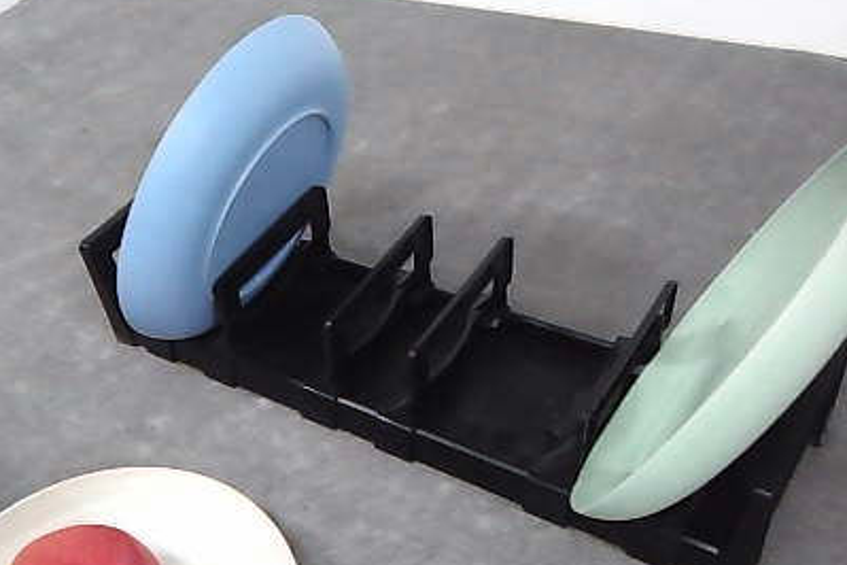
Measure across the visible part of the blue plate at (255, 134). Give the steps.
Physical size: about 18.5 cm
Opposite edges: (121, 309), (335, 42)
Size in pixels = sqrt((335 - 121)^2 + (309 - 42)^2) = 342 px
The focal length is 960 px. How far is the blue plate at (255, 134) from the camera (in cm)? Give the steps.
Depth = focal length * physical size / size in pixels = 960 * 18.5 / 342 = 51.9 cm
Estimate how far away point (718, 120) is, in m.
0.691
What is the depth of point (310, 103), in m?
0.515
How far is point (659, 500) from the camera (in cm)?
37.5
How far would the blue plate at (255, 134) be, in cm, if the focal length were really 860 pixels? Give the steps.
Depth = focal length * physical size / size in pixels = 860 * 18.5 / 342 = 46.5 cm
